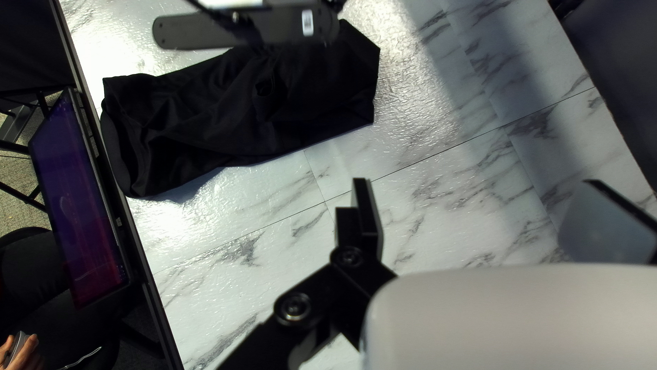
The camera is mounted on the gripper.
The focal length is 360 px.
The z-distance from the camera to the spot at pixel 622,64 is 0.540 m.
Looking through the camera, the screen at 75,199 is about 0.617 m away.
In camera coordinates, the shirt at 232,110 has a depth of 0.577 m.
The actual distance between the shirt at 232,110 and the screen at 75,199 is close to 0.317 m.
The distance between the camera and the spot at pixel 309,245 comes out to 0.573 m.
